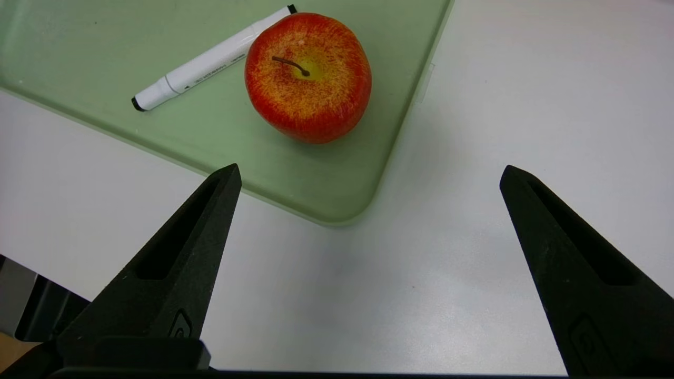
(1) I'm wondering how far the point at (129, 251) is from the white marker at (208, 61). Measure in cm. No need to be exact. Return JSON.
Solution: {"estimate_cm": 17}
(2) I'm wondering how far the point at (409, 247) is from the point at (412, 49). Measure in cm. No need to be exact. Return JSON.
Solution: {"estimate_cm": 15}
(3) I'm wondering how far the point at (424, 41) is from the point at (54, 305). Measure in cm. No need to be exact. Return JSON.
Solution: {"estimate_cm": 53}
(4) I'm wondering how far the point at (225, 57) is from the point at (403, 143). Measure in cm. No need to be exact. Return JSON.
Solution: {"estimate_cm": 15}
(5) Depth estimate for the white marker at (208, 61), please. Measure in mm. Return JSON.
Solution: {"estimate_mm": 265}
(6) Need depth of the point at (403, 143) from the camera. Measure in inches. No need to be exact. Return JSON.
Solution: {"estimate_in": 10}
